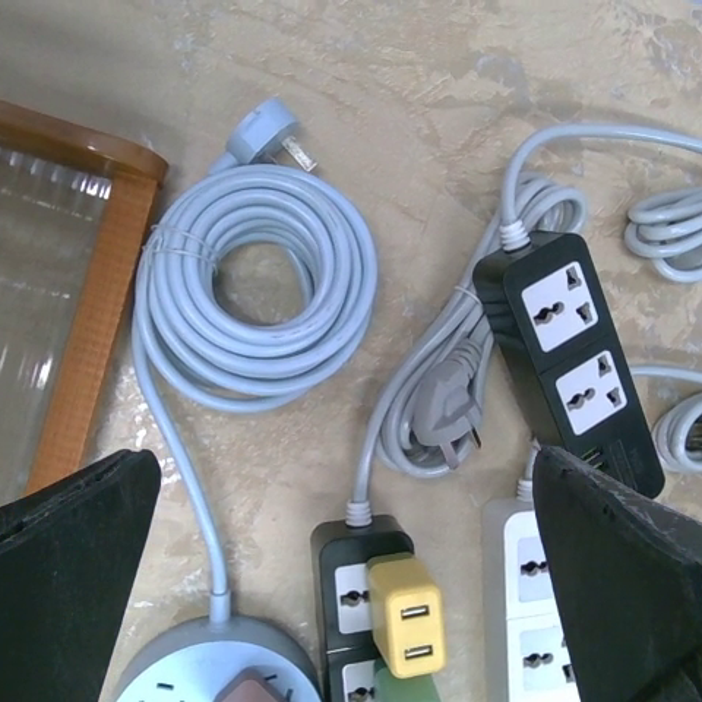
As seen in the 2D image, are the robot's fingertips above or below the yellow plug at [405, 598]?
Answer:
above
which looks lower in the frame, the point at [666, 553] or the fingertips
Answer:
the point at [666, 553]
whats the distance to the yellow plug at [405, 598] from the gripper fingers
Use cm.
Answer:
14.5
